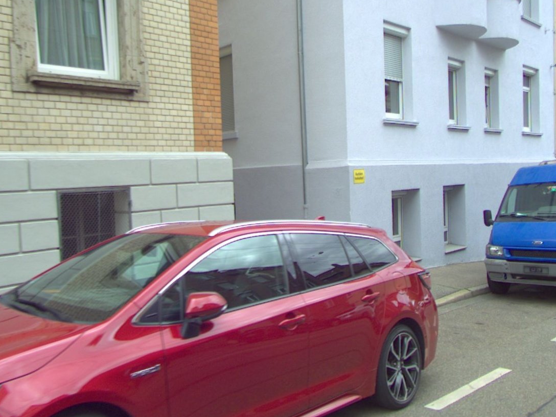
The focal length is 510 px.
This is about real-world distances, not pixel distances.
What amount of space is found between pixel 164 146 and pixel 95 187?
3.73 feet

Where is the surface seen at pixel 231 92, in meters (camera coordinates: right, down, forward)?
(-1.11, -2.61, 11.72)

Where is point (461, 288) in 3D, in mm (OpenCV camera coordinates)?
(3116, 1317, 9214)

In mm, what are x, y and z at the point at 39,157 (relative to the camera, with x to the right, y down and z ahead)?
(-2564, -528, 5169)

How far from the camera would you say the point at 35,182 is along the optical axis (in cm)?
514

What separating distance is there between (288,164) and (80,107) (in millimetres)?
5346

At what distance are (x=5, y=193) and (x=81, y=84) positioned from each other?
1.47 meters

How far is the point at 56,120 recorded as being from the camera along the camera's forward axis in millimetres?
5369

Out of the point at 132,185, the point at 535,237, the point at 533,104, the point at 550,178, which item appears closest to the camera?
the point at 132,185

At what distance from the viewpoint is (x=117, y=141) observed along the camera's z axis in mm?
5936

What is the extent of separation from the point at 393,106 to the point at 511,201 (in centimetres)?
300

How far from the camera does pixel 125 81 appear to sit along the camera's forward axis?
587 cm

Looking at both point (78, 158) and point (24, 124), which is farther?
point (78, 158)

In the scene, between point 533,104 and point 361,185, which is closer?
point 361,185

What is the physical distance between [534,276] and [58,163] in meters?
7.99

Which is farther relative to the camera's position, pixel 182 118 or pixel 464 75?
pixel 464 75

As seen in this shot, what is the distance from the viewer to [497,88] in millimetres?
14371

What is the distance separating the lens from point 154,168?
6221 millimetres

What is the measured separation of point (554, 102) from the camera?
56.9 feet

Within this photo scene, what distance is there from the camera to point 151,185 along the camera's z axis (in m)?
6.20

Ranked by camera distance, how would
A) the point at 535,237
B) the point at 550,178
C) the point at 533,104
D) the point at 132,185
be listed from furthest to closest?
the point at 533,104 → the point at 550,178 → the point at 535,237 → the point at 132,185

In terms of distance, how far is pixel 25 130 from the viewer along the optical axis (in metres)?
5.12

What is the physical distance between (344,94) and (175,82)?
12.5ft
